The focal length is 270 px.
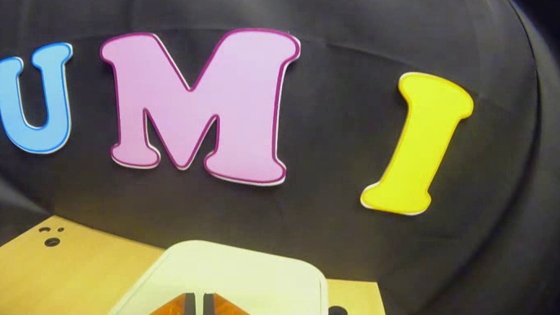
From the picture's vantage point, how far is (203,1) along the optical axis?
0.34 metres

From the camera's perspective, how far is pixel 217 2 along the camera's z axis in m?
0.34

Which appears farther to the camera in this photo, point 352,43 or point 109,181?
point 109,181

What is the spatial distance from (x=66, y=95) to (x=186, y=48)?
289 millimetres

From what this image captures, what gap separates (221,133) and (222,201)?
16.5cm

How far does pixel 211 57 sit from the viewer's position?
379 mm

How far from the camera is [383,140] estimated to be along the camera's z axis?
1.399 ft

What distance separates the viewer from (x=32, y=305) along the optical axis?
0.27 metres

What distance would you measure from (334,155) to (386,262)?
35.3cm

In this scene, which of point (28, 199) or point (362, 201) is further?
point (28, 199)

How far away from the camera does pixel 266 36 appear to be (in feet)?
1.19

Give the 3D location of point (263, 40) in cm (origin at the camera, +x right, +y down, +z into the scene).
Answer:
(-1.1, -20.3, 36.6)

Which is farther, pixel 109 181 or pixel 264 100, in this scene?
pixel 109 181

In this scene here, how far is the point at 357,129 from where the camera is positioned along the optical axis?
42.2cm

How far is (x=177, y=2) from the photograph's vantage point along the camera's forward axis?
0.34m

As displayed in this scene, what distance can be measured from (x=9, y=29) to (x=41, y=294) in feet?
2.47

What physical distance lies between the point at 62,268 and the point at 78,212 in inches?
7.83

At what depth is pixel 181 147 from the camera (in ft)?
1.47

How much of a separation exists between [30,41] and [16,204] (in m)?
0.66

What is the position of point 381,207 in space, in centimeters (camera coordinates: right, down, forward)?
(20.6, 10.2, 48.5)

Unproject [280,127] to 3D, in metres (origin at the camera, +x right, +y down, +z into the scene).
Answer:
(0.002, -0.055, 0.428)
